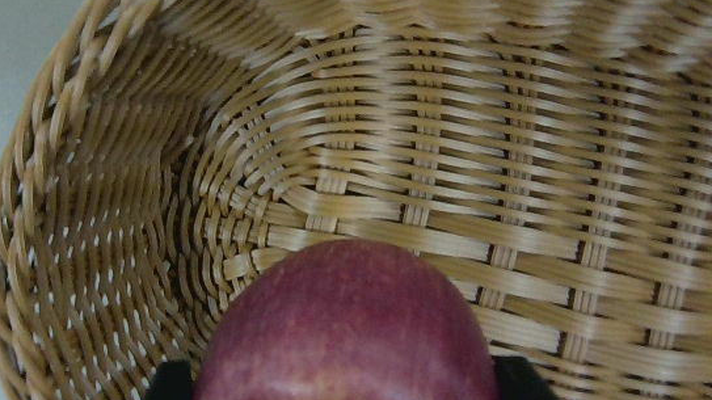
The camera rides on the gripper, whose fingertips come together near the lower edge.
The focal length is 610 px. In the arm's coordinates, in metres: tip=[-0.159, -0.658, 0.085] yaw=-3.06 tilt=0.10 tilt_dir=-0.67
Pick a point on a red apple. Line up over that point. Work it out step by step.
Red apple: pixel (349, 365)
Spot straight below the gripper: (339, 382)
Offset right in the image ≈ 0.002 m
Offset up in the image ≈ 0.020 m
Image right, in the arm's axes = (cos(yaw), sin(yaw)) = (cos(-3.06), sin(-3.06)) = (-0.997, -0.082)
Image up, in the arm's axes = (-sin(yaw), cos(yaw)) = (0.082, -0.997)
Move = offset right × image right + offset up × image up = 0.002 × (-0.997, -0.082) + 0.020 × (0.082, -0.997) = (0.000, -0.020) m
Target = tip + move = (-0.159, -0.658) + (0.000, -0.020) = (-0.159, -0.678) m
Distance to move = √(0.000² + (-0.020)²) = 0.02000 m
Lined up before the move (within 0.02 m)? 0.02000 ≥ 0.02, so no
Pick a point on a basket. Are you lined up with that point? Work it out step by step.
Basket: pixel (442, 57)
Spot straight below the gripper: (339, 382)
Offset right in the image ≈ 0.037 m
Offset up in the image ≈ 0.091 m
Image right, in the arm's axes = (cos(yaw), sin(yaw)) = (cos(-3.06), sin(-3.06)) = (-0.997, -0.082)
Image up, in the arm's axes = (-sin(yaw), cos(yaw)) = (0.082, -0.997)
Move = offset right × image right + offset up × image up = 0.037 × (-0.997, -0.082) + 0.091 × (0.082, -0.997) = (-0.029, -0.094) m
Target = tip + move = (-0.159, -0.658) + (-0.029, -0.094) = (-0.188, -0.752) m
Distance to move = √((-0.029)² + (-0.094)²) = 0.098 m
Lined up (within 0.02 m)? 0.098 ≥ 0.02, so no
